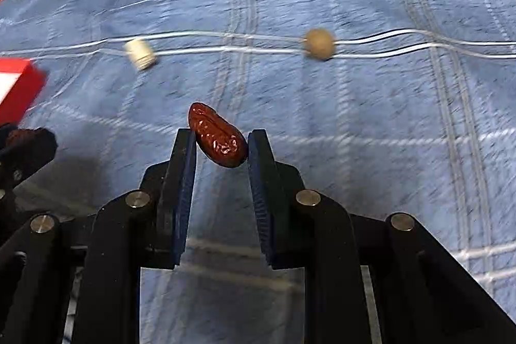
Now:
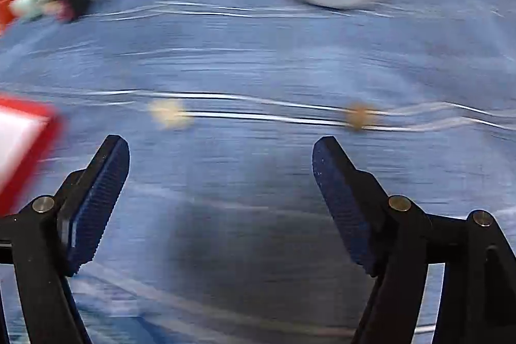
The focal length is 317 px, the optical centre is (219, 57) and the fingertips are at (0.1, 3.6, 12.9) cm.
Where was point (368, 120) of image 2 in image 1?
[326, 48]
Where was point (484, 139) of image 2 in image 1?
[455, 65]
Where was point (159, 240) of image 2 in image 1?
[113, 170]
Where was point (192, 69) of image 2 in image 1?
[160, 15]
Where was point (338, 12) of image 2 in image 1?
out of view
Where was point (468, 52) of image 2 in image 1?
out of view
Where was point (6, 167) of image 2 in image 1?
out of view
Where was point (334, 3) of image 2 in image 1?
out of view
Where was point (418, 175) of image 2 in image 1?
[381, 99]
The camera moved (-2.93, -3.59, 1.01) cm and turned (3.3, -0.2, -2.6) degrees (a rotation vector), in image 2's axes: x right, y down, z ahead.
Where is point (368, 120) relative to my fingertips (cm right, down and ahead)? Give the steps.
Same point in image 1: (326, 48)
Lens distortion: too large to triangulate
Depth by eye ~ 19.6 cm
Right of the camera ~ 10.1 cm
Down from the camera ~ 4.3 cm
From the fingertips = (right, down, depth) - fingertips = (10.1, 4.3, 19.6) - (0.1, 3.6, 12.9) = (10.0, 0.7, 6.7) cm
Between the fingers? no
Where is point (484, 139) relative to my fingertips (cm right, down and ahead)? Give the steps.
Same point in image 1: (455, 65)
Lens distortion: too large to triangulate
Depth by eye ~ 16.2 cm
Right of the camera ~ 19.0 cm
Down from the camera ~ 5.9 cm
From the fingertips = (right, down, depth) - fingertips = (19.0, 5.9, 16.2) - (0.1, 3.6, 12.9) = (18.9, 2.3, 3.3) cm
Between the fingers? no
